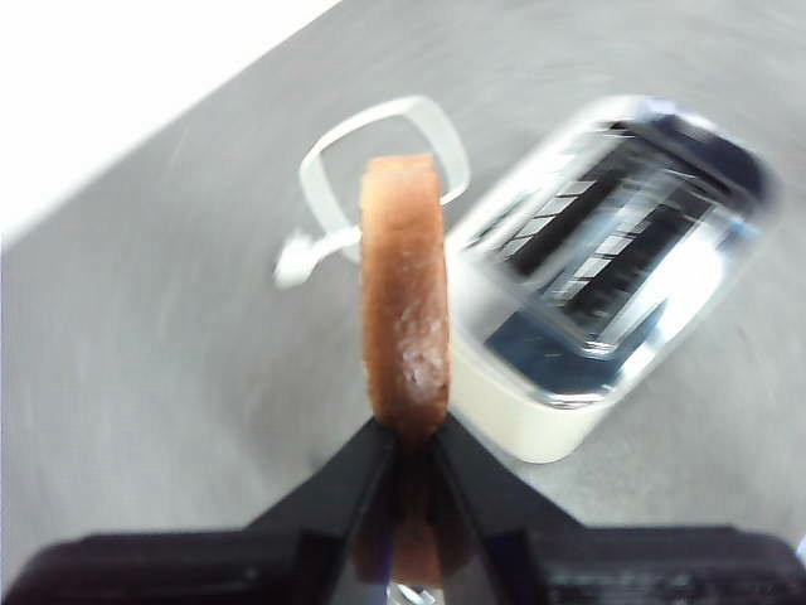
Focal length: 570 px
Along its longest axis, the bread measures sixty-one millimetres.
